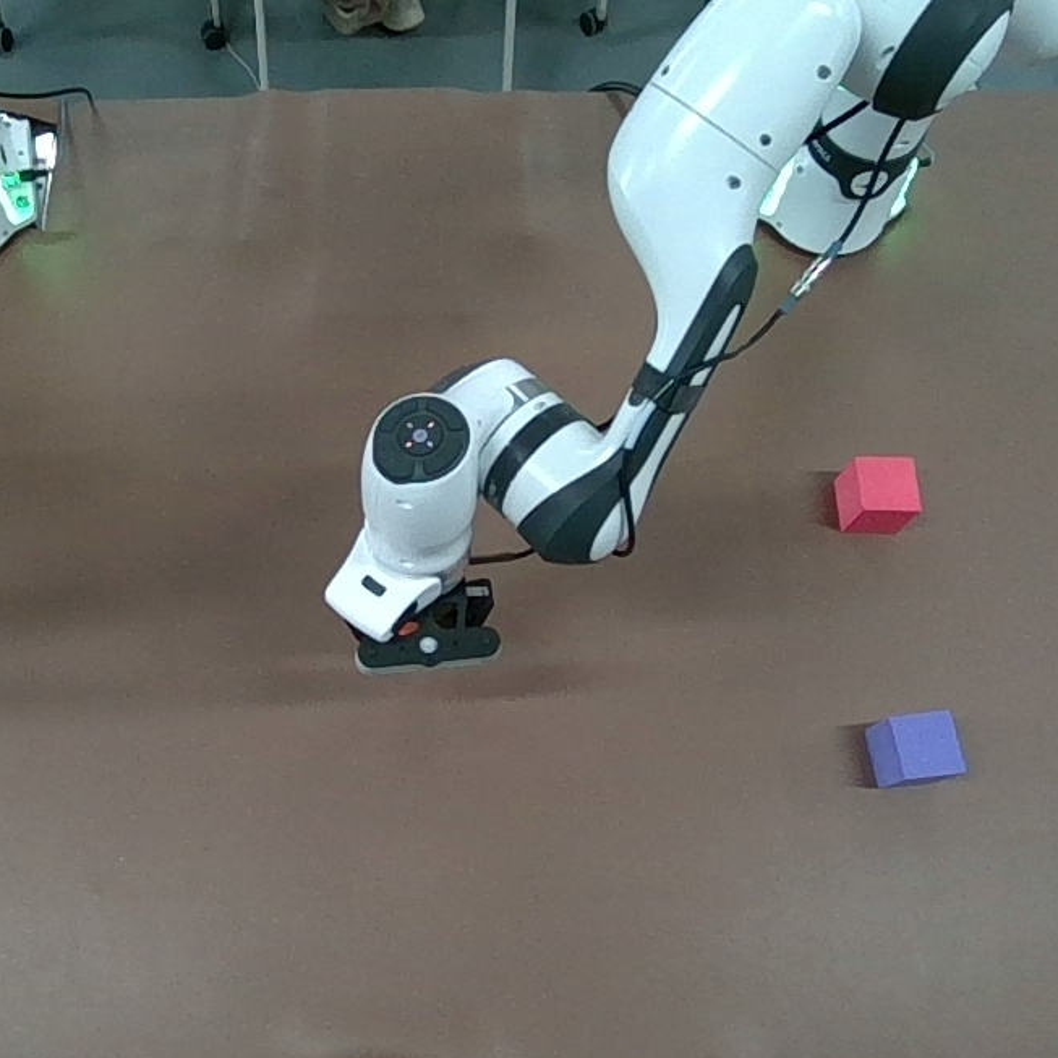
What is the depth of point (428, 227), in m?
1.290
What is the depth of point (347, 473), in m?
1.188
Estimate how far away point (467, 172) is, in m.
1.317
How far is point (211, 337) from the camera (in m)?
1.255
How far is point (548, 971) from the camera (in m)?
0.997
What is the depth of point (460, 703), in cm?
109.2
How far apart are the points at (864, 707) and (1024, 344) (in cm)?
49.8
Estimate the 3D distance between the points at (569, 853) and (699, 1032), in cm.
19.4
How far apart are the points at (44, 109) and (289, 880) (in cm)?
100.8
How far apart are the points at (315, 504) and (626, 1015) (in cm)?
60.0
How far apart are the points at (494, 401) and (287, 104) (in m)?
0.771
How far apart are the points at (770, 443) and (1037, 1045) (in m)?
0.636
